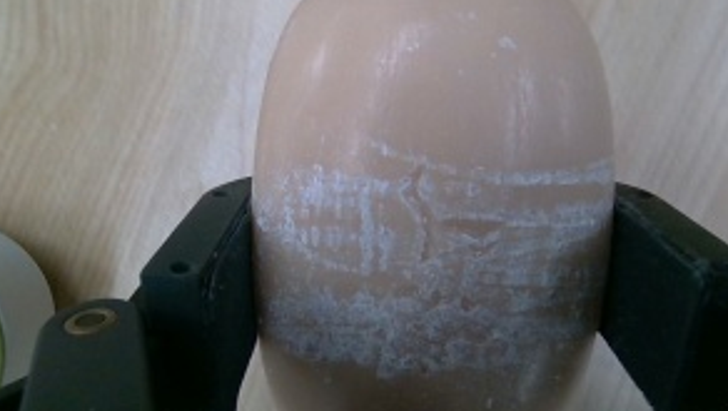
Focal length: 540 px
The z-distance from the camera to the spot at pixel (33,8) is 129 millimeters.
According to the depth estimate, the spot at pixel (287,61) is 70 millimeters from the camera.
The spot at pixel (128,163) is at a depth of 134 millimeters.
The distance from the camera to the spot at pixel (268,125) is 72 millimeters.
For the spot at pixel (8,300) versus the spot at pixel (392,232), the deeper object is the spot at pixel (8,300).
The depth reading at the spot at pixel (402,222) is 65 millimeters.
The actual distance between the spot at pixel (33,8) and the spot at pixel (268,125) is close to 94 millimeters.
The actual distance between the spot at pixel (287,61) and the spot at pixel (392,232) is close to 26 millimeters.
